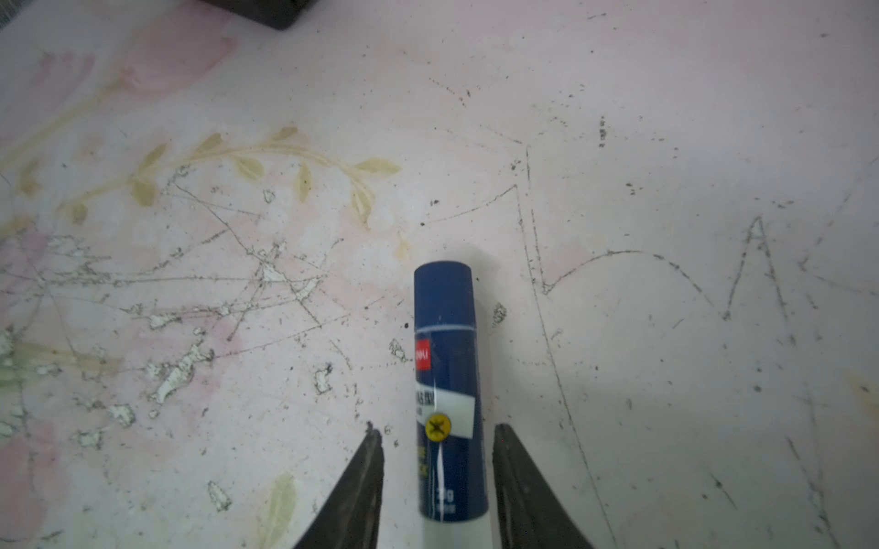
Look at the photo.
Am I, at my fingertips, closer than 4.8 centimeters to the glue stick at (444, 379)? Return a boolean.
Answer: true
